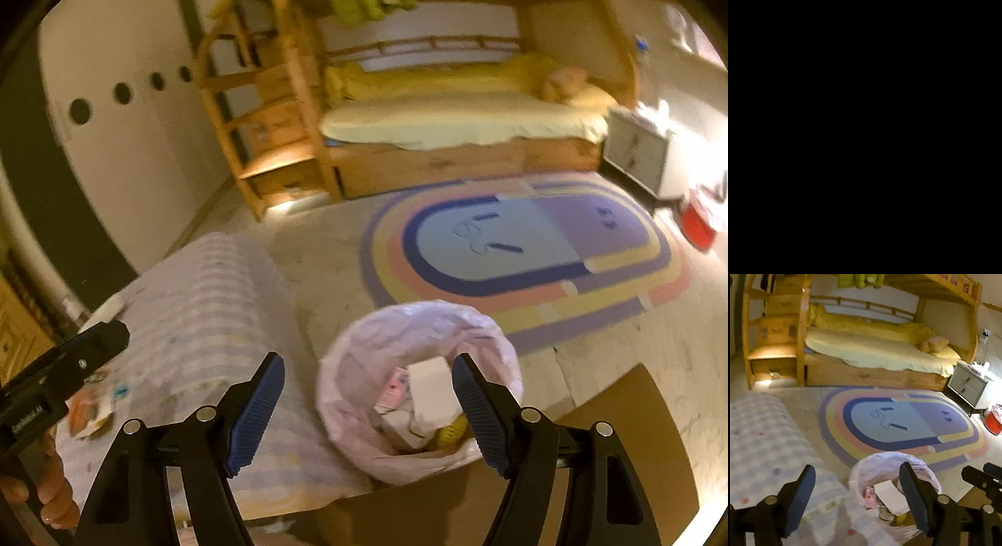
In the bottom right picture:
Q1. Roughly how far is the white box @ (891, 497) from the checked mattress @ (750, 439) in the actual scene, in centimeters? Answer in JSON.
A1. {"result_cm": 45.0}

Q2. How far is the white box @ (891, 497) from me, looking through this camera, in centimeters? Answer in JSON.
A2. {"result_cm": 48.7}

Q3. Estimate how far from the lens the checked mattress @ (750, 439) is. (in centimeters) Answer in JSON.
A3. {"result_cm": 25.0}

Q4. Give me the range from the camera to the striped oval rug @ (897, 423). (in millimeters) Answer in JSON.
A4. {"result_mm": 1119}

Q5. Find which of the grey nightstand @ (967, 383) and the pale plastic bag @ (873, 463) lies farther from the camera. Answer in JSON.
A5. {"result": "grey nightstand"}

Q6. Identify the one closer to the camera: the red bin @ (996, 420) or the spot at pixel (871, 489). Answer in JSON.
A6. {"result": "spot at pixel (871, 489)"}

